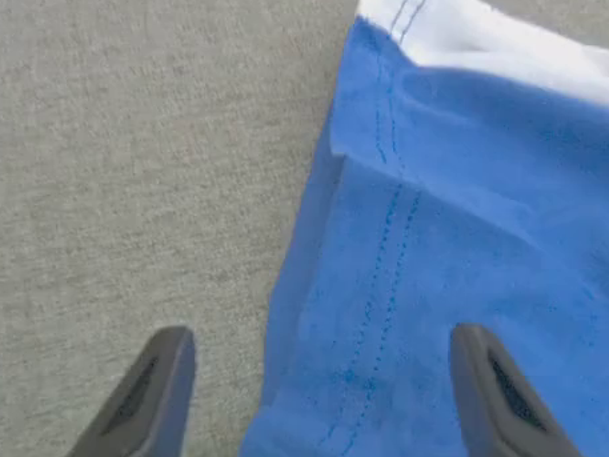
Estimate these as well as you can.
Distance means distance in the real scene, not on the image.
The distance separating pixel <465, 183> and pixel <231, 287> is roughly 0.072 m.
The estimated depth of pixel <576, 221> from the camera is 0.181 m.
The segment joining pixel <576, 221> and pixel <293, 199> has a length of 0.078 m.
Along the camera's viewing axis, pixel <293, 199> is 0.184 m out.
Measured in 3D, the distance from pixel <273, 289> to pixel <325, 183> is 0.034 m.
